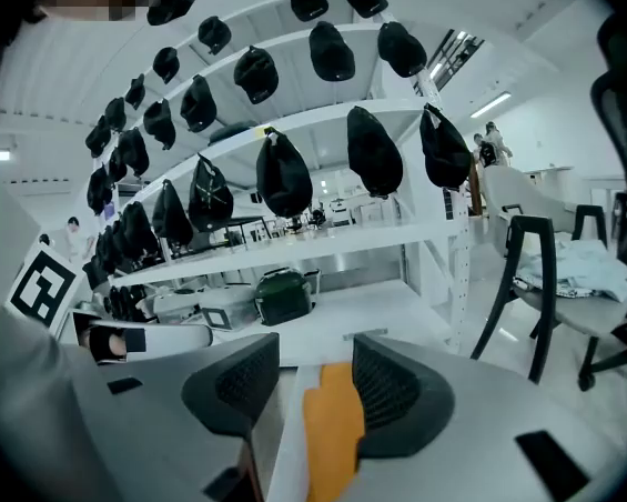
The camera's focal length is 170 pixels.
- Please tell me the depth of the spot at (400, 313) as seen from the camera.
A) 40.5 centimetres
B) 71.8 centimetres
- B
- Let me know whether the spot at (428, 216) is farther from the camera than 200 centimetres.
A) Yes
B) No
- B
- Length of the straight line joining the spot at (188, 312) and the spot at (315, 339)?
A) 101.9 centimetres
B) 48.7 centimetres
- A
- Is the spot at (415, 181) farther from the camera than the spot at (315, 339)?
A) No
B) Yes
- B
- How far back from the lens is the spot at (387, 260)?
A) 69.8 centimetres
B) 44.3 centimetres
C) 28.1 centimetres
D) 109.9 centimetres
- D
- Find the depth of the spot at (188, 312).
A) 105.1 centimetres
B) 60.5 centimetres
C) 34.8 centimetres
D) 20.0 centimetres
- A
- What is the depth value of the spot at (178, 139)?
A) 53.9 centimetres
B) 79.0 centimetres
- B
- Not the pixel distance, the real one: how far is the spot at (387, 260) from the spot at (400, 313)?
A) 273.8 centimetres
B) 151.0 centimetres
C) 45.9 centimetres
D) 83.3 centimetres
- C
